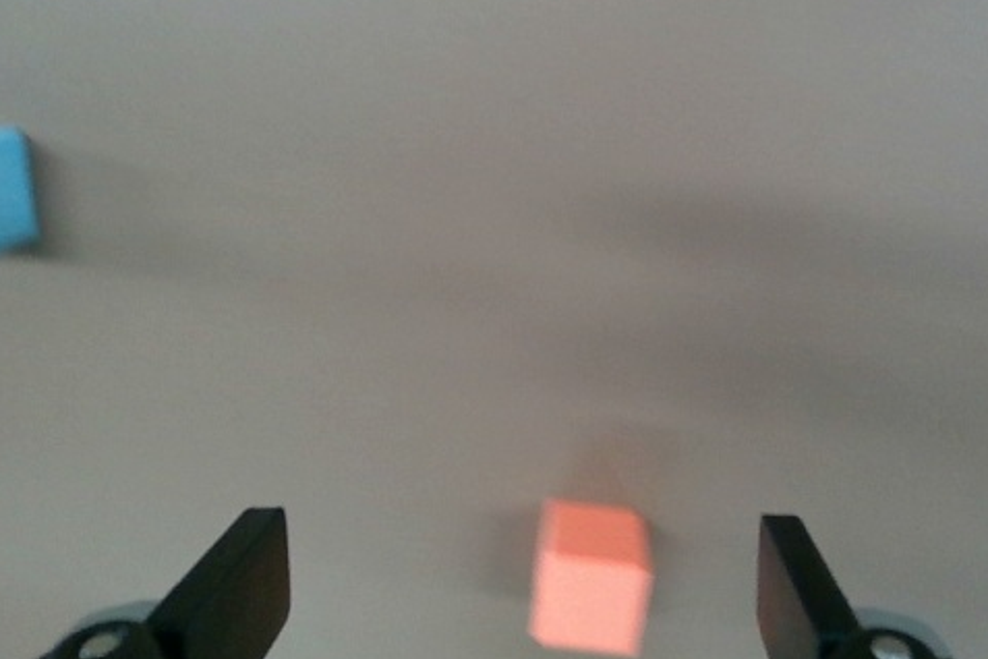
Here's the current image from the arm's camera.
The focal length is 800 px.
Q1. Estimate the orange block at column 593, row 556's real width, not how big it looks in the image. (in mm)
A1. 70

